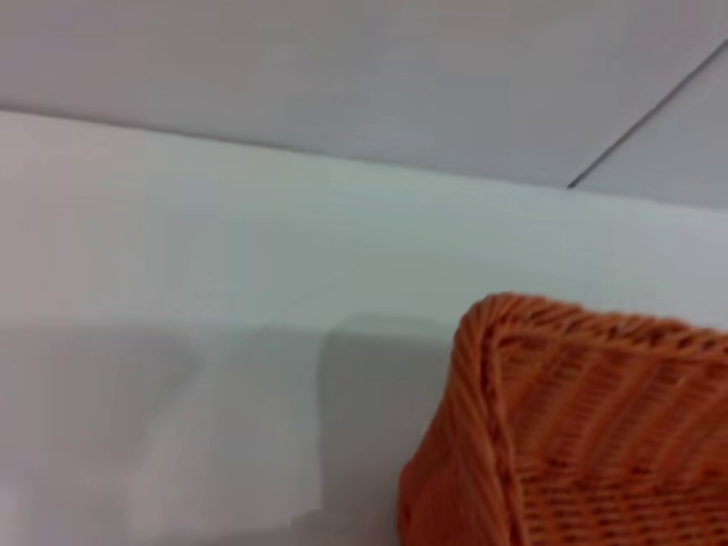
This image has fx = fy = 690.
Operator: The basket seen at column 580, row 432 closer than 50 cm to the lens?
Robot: Yes
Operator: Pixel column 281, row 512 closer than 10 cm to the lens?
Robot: No
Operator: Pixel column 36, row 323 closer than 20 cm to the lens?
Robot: No
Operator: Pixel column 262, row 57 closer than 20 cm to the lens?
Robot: No
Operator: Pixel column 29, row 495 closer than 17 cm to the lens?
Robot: No
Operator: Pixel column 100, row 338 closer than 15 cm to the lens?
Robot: No
